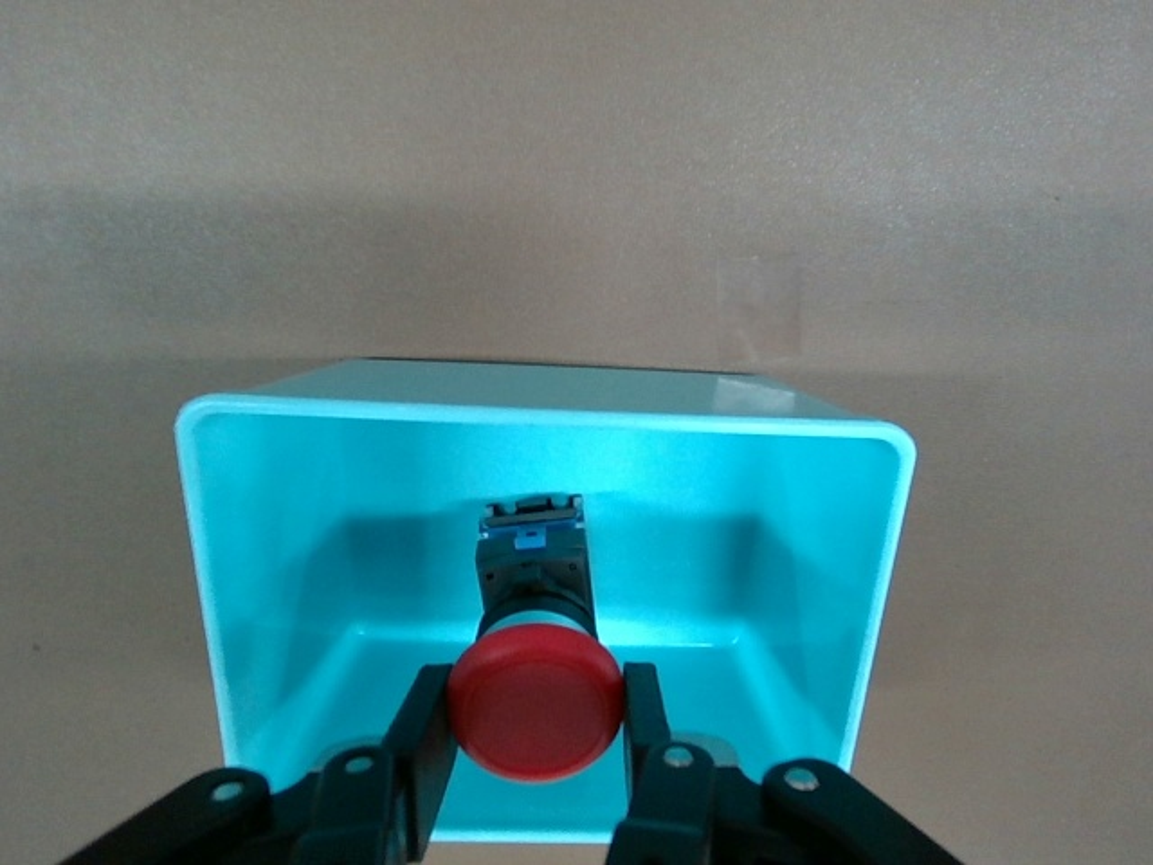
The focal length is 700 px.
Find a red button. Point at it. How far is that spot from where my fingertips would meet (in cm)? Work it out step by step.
Where the fingertips would meet: pixel (538, 704), depth ≈ 16.4 cm
Red button: pixel (534, 689), depth ≈ 14.2 cm
Ahead = object depth - fingertip depth = 14.2 - 16.4 = -2.2 cm
Right of the fingertips ≈ 0.1 cm
Down from the fingertips ≈ -1.2 cm
Straight-line distance = sqrt(ahead^2 + right^2 + down^2) = sqrt((-2.2)^2 + 0.1^2 + (-1.2)^2) = 2.5 cm
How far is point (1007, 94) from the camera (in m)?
0.180
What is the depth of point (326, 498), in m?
0.196
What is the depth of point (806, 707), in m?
0.179
